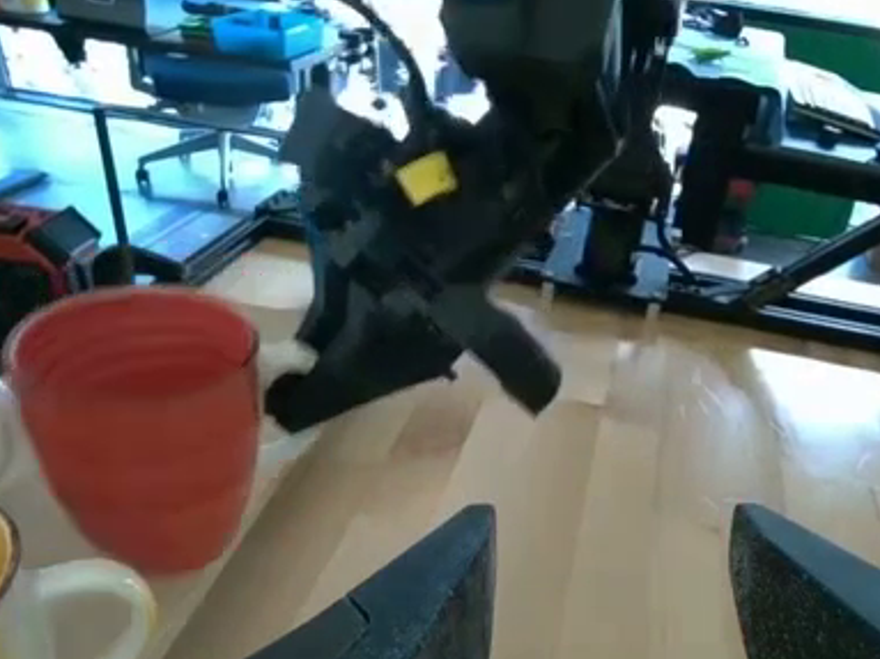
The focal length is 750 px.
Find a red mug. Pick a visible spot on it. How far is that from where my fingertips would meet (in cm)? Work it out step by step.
Where the fingertips would meet: pixel (611, 532), depth ≈ 11.0 cm
Red mug: pixel (139, 363), depth ≈ 32.6 cm
Forward = object depth - fingertip depth = 32.6 - 11.0 = 21.6 cm
Right of the fingertips ≈ -18.8 cm
Down from the fingertips ≈ -3.6 cm
Total distance = sqrt(forward^2 + right^2 + down^2) = sqrt(21.6^2 + (-18.8)^2 + (-3.6)^2) = 28.9 cm
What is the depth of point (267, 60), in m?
1.887
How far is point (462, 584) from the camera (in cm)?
8.0
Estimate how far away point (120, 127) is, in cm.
339.3
